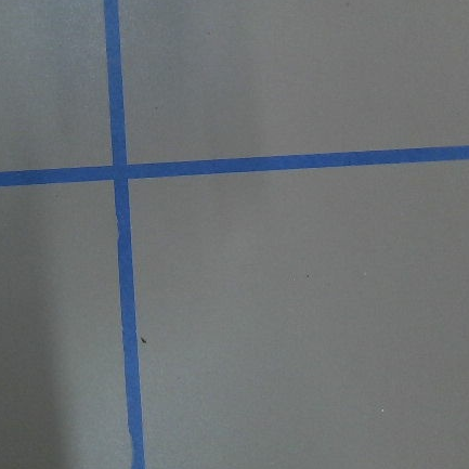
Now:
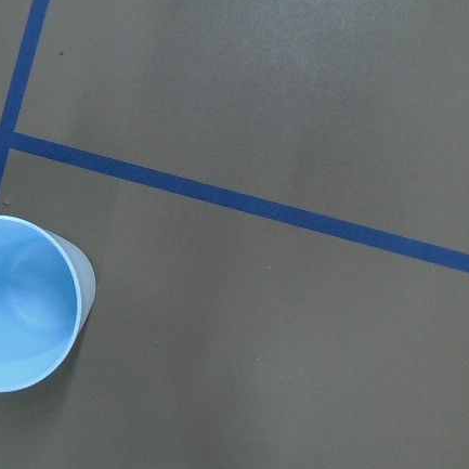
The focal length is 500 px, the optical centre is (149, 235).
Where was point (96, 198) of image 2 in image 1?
out of view
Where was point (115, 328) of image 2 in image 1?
out of view
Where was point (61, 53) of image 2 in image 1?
out of view
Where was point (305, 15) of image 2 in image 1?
out of view
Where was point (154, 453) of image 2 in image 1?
out of view
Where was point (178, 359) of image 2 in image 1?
out of view
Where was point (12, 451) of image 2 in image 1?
out of view
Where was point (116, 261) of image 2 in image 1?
out of view
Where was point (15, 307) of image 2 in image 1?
out of view
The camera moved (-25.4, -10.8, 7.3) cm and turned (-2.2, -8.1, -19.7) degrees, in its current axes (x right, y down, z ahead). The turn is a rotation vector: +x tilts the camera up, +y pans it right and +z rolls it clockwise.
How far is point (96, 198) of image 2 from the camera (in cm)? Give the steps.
Same point in image 1: out of view, so can't triangulate
Depth ≈ 29.8 cm
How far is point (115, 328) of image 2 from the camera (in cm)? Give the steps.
Same point in image 1: out of view, so can't triangulate
Depth ≈ 29.9 cm
